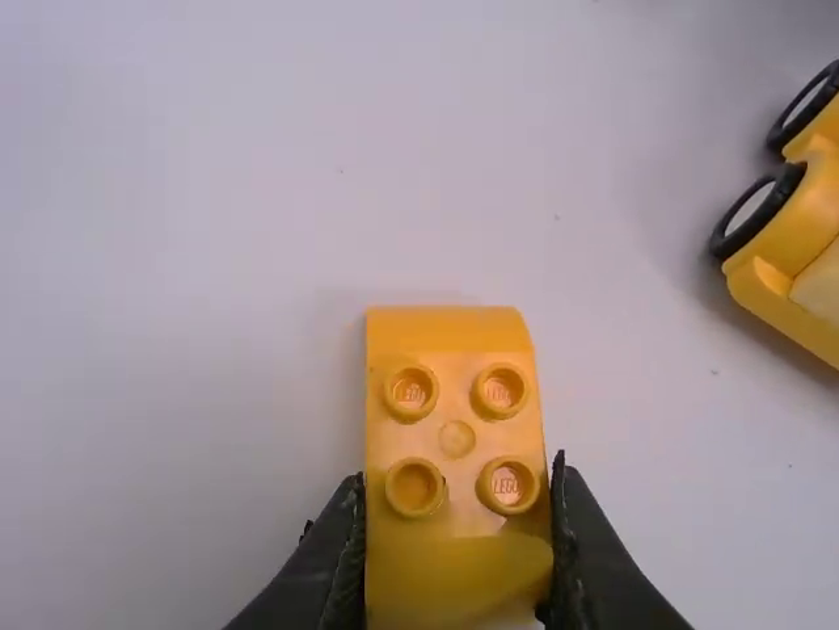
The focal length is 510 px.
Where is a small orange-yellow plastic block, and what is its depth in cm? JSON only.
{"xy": [459, 498], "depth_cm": 8.6}
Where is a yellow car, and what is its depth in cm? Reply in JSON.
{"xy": [776, 239], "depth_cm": 11.1}
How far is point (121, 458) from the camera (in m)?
0.100
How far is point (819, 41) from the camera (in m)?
0.179
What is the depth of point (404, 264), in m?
0.124
